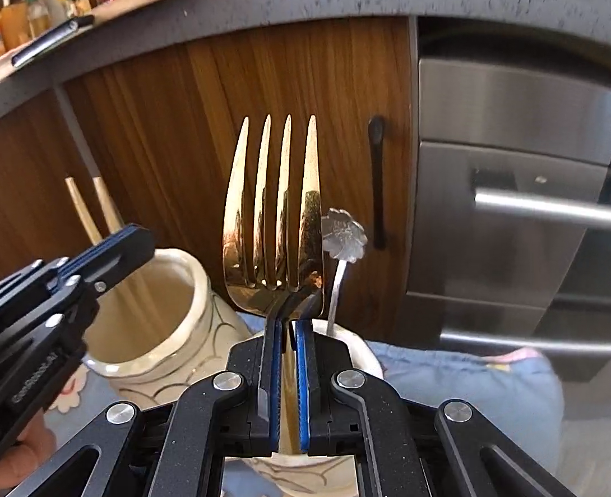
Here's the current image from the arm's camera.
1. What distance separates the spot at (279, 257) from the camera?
0.127 m
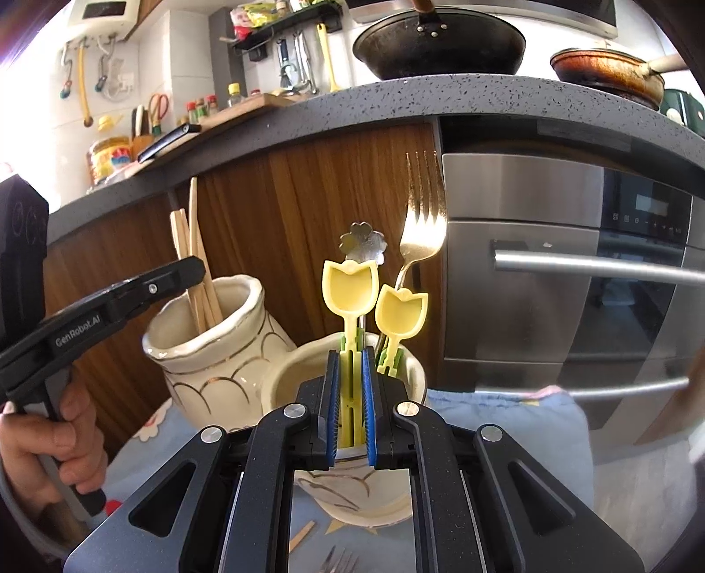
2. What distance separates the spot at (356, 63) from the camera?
0.643 m
